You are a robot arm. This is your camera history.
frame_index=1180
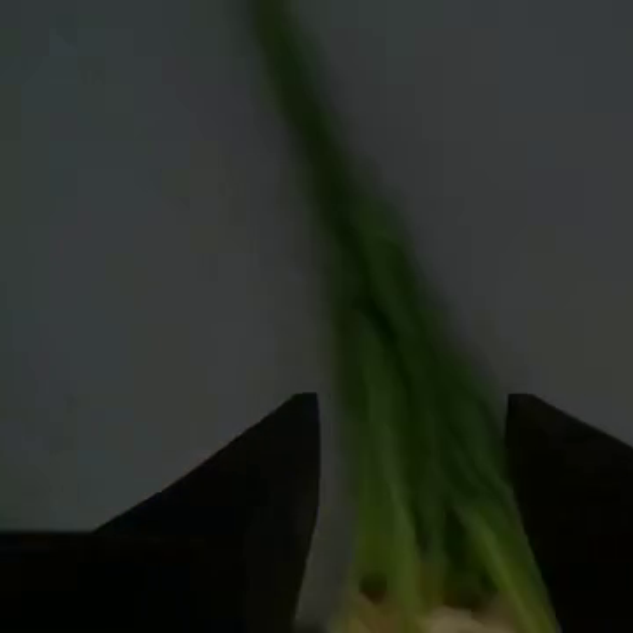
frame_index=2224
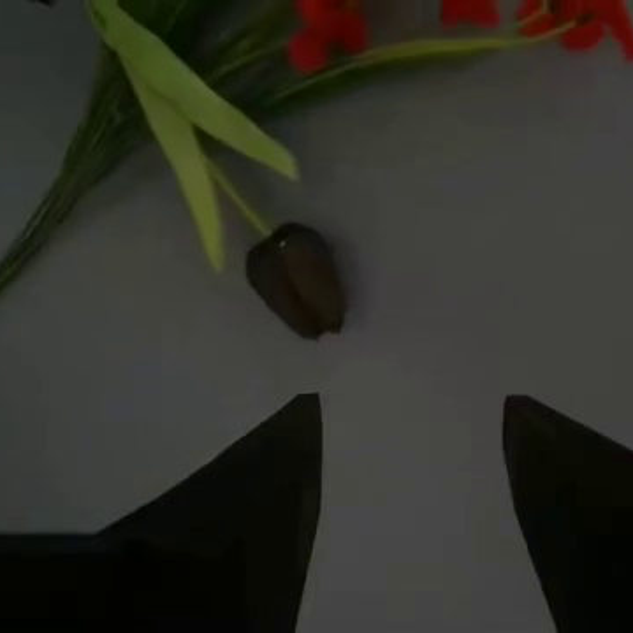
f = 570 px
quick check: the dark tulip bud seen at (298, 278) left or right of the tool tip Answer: left
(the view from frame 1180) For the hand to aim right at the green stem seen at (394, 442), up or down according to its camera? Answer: down
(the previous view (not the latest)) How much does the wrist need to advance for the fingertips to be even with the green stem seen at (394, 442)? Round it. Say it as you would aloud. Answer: four centimetres
